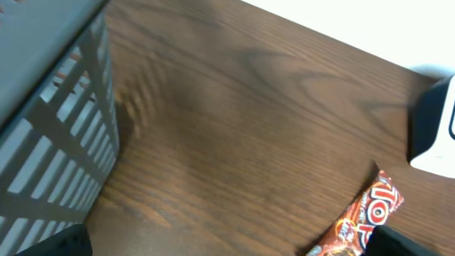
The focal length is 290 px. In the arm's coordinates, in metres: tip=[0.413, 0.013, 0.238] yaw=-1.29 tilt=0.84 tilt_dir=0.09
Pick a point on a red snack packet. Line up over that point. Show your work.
Red snack packet: at (334, 254)
Spot straight below the gripper: (180, 246)
Error right in the image ~ 0.170 m
Error up in the image ~ -0.009 m
Image right, in the arm's axes = (cos(yaw), sin(yaw)) = (cos(-1.29), sin(-1.29)) = (0.277, -0.961)
Image up, in the arm's axes = (-sin(yaw), cos(yaw)) = (0.961, 0.277)
Move = error right * image right + error up * image up = 0.170 * (0.277, -0.961) + (-0.009) * (0.961, 0.277) = (0.038, -0.166) m
Target = tip + move = (0.413, 0.013) + (0.038, -0.166) = (0.451, -0.153) m
Length of the move = sqrt(0.038**2 + (-0.166)**2) = 0.170 m
Already lined up (within 0.02 m)? 0.170 >= 0.02, so no
